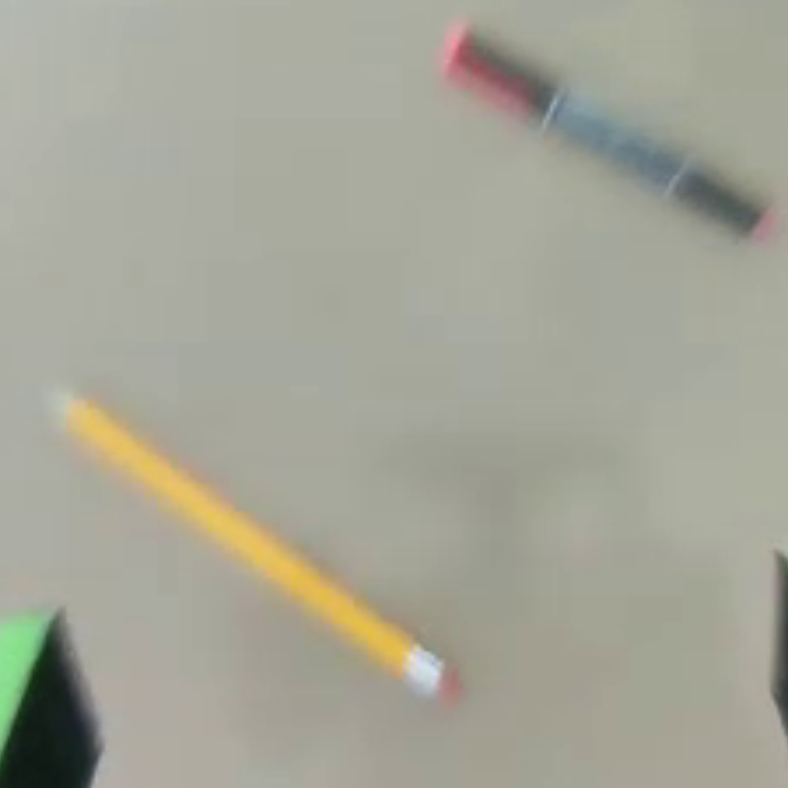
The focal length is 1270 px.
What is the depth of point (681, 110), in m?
0.458
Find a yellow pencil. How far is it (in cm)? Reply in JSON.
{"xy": [197, 502], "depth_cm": 44.9}
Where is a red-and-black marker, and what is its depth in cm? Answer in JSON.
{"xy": [478, 64], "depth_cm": 46.5}
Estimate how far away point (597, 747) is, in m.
0.415
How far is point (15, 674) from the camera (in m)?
0.131
